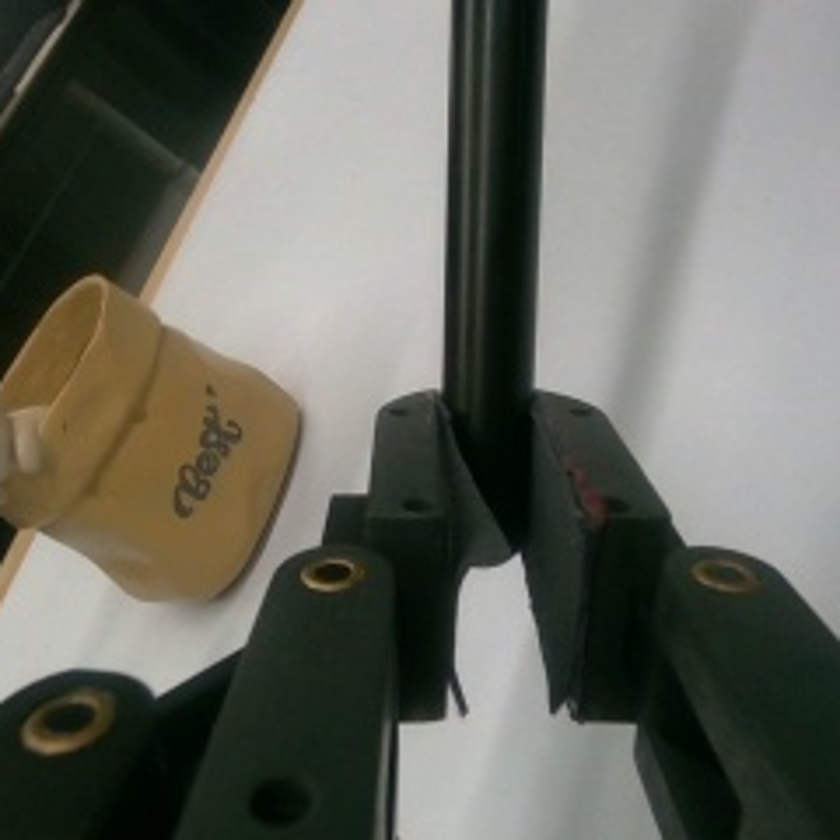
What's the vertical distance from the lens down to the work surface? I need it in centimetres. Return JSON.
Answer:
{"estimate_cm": 13.4}
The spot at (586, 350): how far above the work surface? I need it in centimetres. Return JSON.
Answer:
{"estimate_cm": 0.0}
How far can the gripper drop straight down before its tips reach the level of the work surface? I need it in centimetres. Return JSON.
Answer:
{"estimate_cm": 5.6}
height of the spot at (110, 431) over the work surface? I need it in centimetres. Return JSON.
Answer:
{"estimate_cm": 6.2}
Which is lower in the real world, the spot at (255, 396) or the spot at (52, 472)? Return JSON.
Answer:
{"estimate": "spot at (255, 396)"}
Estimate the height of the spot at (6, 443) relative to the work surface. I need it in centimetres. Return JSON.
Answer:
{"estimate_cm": 8.4}
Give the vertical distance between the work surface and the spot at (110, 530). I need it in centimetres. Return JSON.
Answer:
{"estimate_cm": 4.7}
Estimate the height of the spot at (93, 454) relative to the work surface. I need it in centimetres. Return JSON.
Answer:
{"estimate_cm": 6.3}
